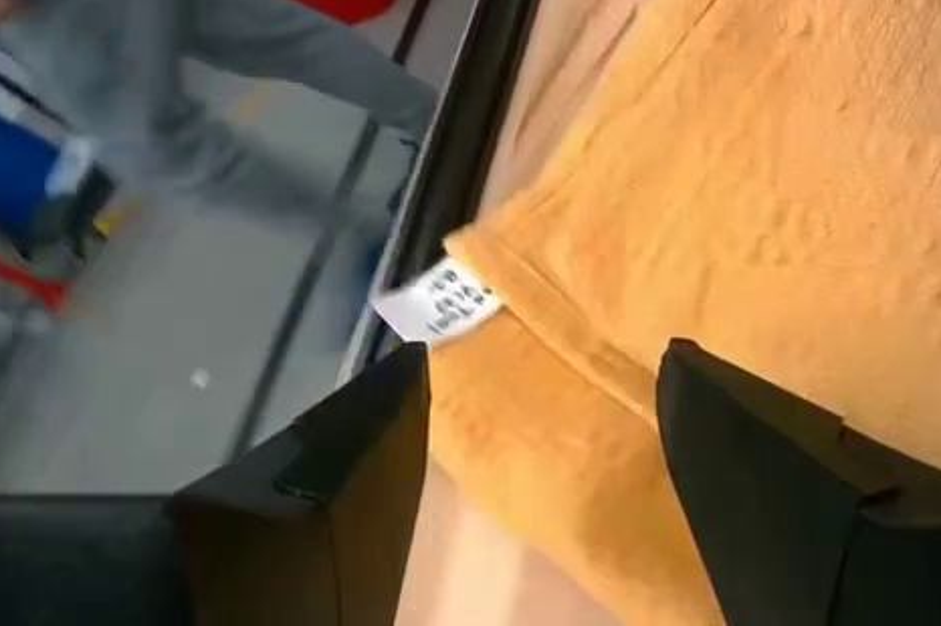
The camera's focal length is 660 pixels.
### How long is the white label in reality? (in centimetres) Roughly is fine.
4

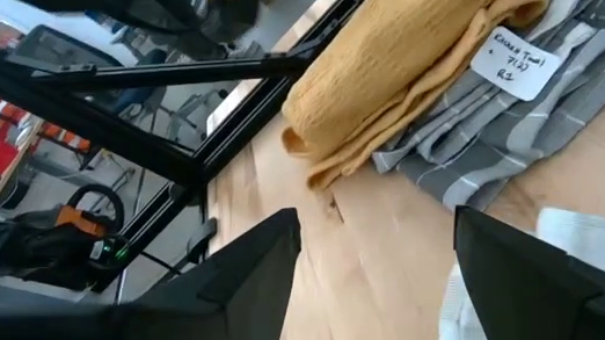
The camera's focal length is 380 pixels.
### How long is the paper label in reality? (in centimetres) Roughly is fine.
5

